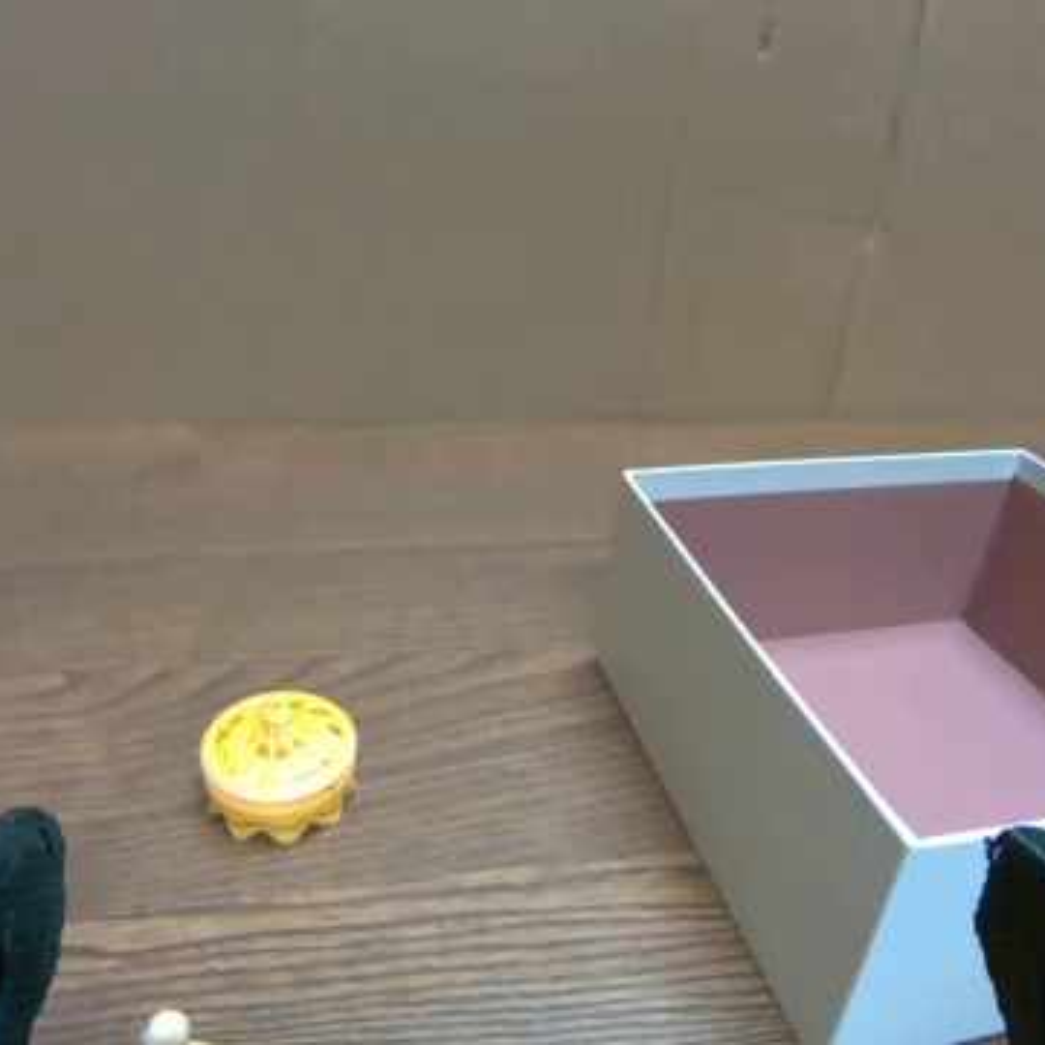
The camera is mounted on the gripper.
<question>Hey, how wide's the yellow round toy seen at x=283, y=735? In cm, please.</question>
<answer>4.9 cm</answer>
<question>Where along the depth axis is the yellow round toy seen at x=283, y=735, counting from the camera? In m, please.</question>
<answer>0.318 m</answer>
